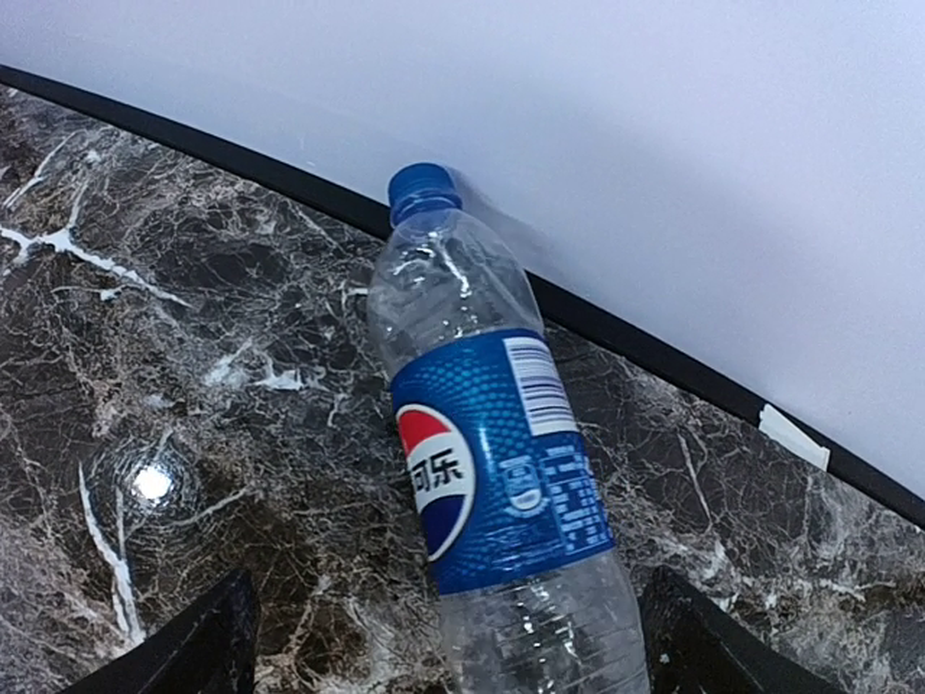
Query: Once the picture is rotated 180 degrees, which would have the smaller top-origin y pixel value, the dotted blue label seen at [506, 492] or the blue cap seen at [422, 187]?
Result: The dotted blue label.
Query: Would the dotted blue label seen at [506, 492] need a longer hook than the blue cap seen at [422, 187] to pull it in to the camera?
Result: No.
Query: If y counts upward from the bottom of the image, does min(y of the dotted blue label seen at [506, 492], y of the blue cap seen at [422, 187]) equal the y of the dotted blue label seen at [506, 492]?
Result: Yes.
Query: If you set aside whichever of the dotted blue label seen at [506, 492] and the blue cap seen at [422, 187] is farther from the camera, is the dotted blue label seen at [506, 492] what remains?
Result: Yes.
